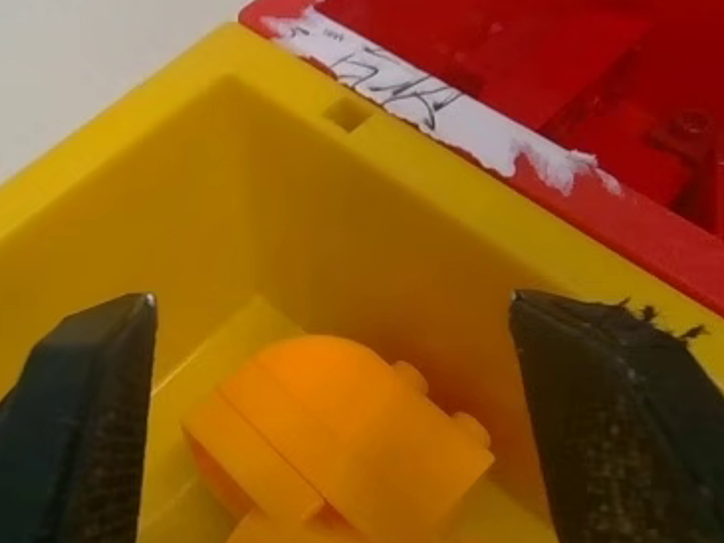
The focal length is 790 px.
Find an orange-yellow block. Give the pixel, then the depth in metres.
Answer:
(340,433), 0.143 metres

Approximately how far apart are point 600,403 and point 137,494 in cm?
5.5

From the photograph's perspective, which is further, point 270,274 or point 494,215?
point 270,274

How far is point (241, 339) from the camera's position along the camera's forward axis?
17.8cm

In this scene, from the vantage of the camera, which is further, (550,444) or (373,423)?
(373,423)

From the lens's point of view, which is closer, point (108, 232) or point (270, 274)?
point (108, 232)

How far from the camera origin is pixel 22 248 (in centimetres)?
11.9

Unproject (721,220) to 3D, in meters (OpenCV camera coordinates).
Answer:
(0.076, -0.011, 0.174)

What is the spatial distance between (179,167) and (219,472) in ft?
0.184

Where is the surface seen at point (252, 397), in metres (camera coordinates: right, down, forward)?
(-0.021, 0.024, 0.146)

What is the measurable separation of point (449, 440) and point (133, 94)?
8.4cm

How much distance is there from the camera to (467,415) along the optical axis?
0.502ft

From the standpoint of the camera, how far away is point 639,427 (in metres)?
0.076

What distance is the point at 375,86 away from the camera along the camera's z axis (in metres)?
0.132

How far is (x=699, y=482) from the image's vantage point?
6.7 centimetres

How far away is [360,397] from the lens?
0.482 feet

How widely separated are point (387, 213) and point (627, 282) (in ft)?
0.124

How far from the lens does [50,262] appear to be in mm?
125
